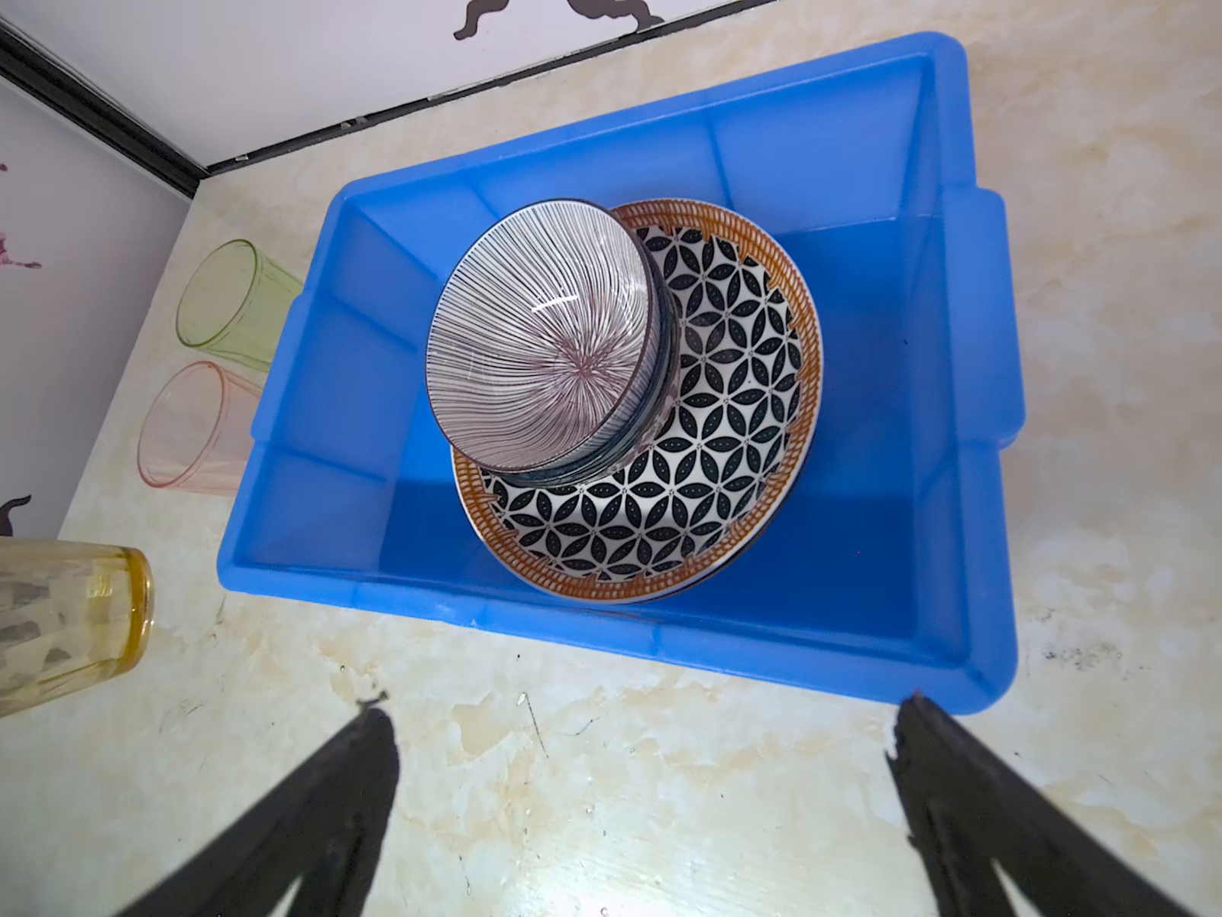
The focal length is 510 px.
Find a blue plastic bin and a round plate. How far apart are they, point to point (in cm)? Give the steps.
Blue plastic bin: at (861, 603), depth ~ 24.3 cm
Round plate: at (627, 536), depth ~ 26.1 cm
Difference across the image ~ 11.4 cm
Depth difference = 26.1 - 24.3 = 1.8 cm
Distance = sqrt(difference across the image**2 + depth difference**2) = sqrt(11.4**2 + 1.8**2) = 11.5 cm
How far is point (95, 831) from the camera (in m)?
0.386
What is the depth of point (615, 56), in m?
0.431
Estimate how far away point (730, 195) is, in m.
0.292
